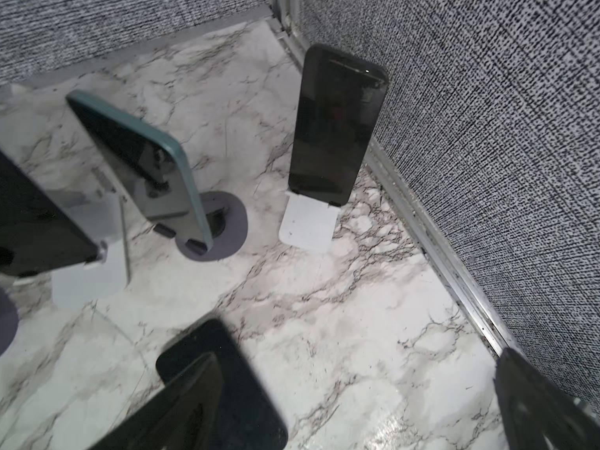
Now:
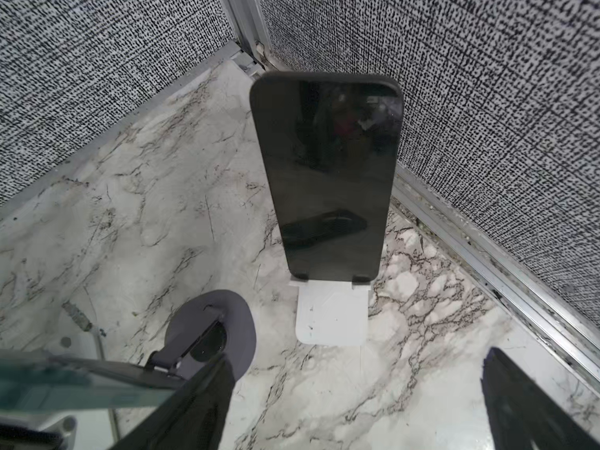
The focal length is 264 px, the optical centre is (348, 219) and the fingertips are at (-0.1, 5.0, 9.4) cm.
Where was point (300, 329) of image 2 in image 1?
[282, 232]
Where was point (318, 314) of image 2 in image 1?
[297, 226]
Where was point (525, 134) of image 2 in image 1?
[459, 137]
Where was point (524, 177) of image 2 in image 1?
[455, 168]
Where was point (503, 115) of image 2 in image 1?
[450, 121]
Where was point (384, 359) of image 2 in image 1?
[336, 268]
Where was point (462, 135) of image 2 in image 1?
[424, 130]
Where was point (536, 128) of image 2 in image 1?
[466, 135]
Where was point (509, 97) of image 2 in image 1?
[454, 110]
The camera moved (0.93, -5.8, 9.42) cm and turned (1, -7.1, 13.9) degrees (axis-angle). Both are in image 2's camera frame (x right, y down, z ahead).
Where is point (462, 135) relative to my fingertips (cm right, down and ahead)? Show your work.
Match in image 1: (424, 130)
Lens distortion: small, but non-square pixels can throw off triangulation
Depth ≈ 24.5 cm
Right of the camera ≈ 10.6 cm
Down from the camera ≈ -7.3 cm
Offset = (right, down, depth) - fingertips = (10.6, -7.3, 24.5) - (-0.1, 5.0, 9.4) = (10.7, -12.3, 15.1) cm
Between the fingers? no
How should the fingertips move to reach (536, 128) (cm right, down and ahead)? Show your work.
Match in image 1: (466, 135)
Lens distortion: small
Corrected for the turn = (466, 135) rotated by (-1, 7.1, -13.9) degrees = (481, 104)
Disparity in x = 481 - 536 = -55 px
Pixels from centre = 481 - 348 = 133 px
Depth = (focal length * move right - pixels from centre * move ahead) / disparity = (264 * 0.93 - 133 * 9.42) / (-55) = (245.52 - 1252.86) / (-55) = -1007.34 / (-55) = 18.3 cm
Right of the camera ≈ 13.1 cm
Down from the camera ≈ -5.9 cm
Offset = (right, down, depth) - fingertips = (13.1, -5.9, 18.3) - (-0.1, 5.0, 9.4) = (13.2, -10.9, 8.9) cm
Between the fingers? no
